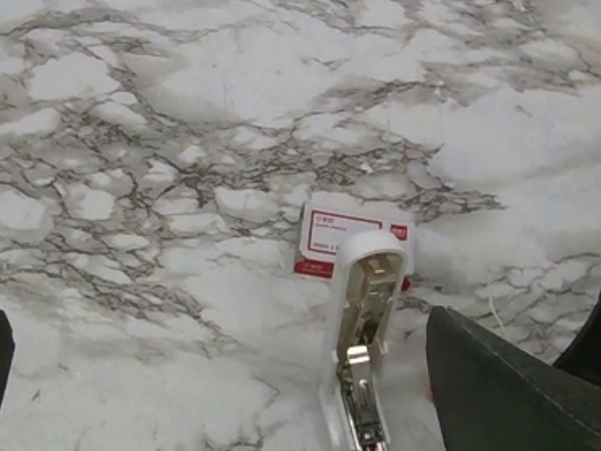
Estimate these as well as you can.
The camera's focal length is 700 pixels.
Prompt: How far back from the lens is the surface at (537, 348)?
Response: 0.416 m.

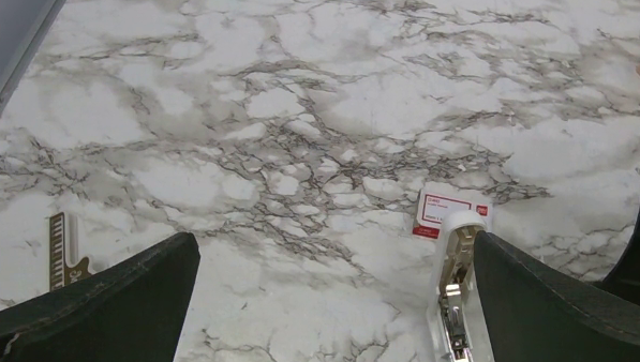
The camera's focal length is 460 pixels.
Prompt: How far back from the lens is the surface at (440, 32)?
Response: 0.543 m.

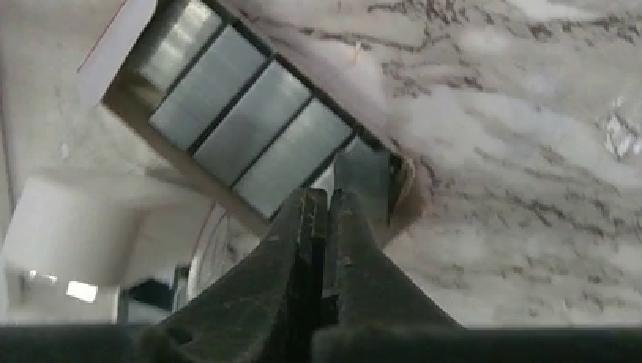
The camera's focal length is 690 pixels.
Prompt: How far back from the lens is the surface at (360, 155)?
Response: 0.166 m.

